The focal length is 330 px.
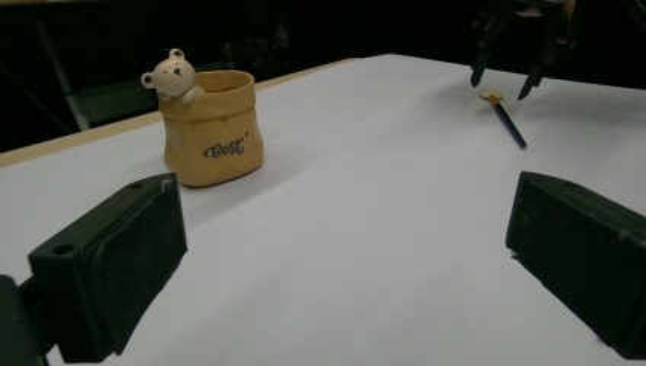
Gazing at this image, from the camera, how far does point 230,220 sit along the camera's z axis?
0.781 ft

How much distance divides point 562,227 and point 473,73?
1.186ft

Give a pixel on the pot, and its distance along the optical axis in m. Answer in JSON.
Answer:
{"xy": [212, 130], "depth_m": 0.252}

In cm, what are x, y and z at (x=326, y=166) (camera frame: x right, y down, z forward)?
(0.3, -1.5, 29.9)

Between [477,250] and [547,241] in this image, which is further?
[477,250]

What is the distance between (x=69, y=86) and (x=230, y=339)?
1555mm

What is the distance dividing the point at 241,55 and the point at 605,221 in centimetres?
196.1

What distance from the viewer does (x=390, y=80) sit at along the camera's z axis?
20.85 inches

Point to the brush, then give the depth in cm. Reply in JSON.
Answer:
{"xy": [506, 121], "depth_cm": 36.9}

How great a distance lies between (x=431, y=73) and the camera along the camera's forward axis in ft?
1.817

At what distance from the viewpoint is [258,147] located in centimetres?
28.9

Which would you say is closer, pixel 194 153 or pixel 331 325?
pixel 331 325

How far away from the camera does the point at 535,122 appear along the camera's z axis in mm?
375

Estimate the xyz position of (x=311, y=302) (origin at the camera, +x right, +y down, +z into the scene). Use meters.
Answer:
(-0.006, 0.064, 0.177)

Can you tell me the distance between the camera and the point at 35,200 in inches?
10.35

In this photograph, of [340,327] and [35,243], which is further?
[35,243]

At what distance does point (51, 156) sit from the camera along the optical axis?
0.331 m

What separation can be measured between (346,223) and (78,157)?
0.282 meters

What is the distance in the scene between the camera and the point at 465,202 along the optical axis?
251 millimetres
